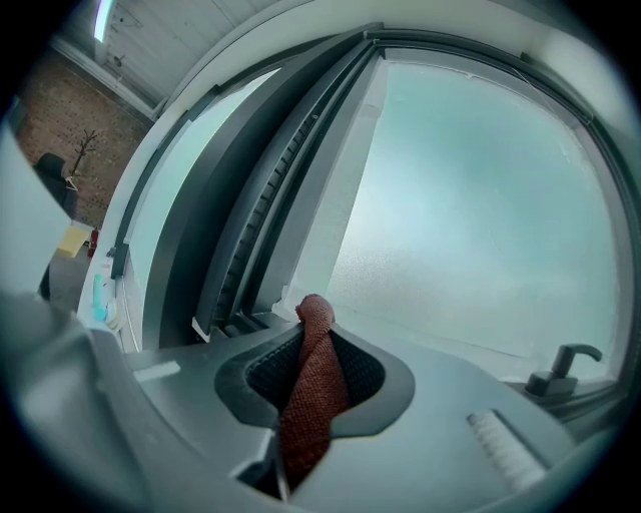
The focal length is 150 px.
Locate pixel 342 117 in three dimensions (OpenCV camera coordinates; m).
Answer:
(0.032, -0.200, 0.182)

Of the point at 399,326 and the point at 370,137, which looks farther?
the point at 370,137

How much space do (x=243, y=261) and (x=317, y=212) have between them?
0.11 meters

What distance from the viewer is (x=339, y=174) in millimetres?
201

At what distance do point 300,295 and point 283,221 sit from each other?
89mm

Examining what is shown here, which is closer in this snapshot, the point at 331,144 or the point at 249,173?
the point at 249,173

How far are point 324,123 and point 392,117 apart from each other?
0.15m

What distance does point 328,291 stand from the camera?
17.0 cm

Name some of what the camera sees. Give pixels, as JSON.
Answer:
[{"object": "frosted glass", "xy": [482, 199]}, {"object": "red cloth", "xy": [306, 401]}]

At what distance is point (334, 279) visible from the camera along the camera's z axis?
17.1cm

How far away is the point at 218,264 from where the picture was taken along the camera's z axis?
0.382 feet

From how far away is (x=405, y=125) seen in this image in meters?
0.19

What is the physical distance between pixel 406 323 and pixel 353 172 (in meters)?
0.20

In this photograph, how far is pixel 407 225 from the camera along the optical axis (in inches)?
6.22

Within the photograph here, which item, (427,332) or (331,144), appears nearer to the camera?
(427,332)

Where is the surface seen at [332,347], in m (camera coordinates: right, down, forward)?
(0.008, 0.065, 0.093)

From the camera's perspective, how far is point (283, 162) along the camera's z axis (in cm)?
13.8

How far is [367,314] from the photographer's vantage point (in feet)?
0.49
